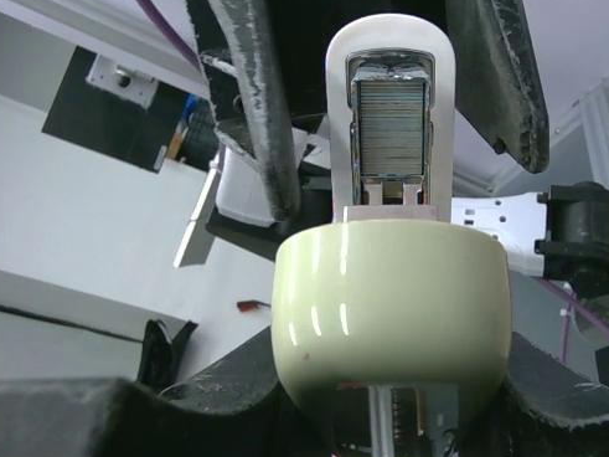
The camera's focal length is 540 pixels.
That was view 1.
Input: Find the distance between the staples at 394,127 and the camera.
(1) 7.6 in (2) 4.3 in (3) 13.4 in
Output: (2)
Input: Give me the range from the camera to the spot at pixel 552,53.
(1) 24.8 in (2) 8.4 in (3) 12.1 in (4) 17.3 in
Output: (1)
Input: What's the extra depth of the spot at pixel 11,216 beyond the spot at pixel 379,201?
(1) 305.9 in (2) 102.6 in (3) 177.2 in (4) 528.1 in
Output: (2)
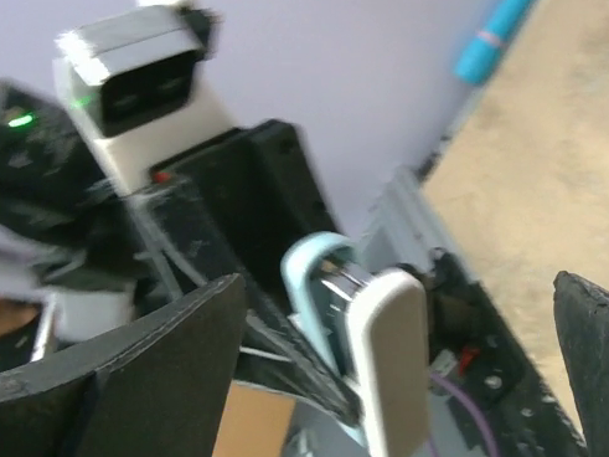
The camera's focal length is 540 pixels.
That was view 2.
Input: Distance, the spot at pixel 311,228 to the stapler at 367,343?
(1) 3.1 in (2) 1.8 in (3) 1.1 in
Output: (1)
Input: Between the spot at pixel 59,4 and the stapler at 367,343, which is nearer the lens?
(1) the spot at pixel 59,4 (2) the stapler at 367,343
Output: (2)
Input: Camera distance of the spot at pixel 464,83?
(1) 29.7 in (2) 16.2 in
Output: (1)
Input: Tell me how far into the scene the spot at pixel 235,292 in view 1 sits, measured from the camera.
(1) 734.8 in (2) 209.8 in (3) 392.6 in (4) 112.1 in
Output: (4)
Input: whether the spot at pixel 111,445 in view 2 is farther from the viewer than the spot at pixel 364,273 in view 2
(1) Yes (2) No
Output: (2)
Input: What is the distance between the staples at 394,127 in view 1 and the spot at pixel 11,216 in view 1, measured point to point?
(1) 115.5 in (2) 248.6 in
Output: (1)
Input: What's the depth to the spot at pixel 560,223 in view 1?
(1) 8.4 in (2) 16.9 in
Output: (2)
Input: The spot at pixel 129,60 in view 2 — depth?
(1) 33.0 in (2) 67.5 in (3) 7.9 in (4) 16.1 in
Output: (3)
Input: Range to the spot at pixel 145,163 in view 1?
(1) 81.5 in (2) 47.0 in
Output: (2)
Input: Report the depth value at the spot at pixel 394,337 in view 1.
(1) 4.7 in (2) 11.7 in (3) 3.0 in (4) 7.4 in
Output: (3)
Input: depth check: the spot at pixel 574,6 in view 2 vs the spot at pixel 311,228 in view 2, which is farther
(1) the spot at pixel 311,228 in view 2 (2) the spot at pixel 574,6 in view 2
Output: (2)
